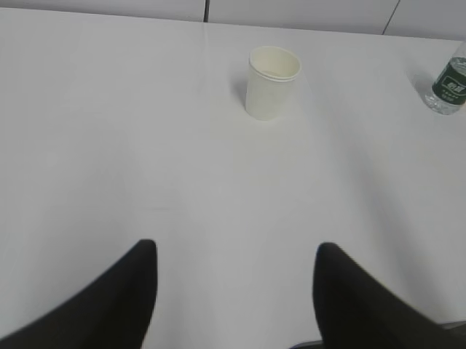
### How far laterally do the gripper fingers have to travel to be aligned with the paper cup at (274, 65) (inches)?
2.1 inches right.

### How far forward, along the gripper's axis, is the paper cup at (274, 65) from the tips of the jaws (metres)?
0.424 metres.

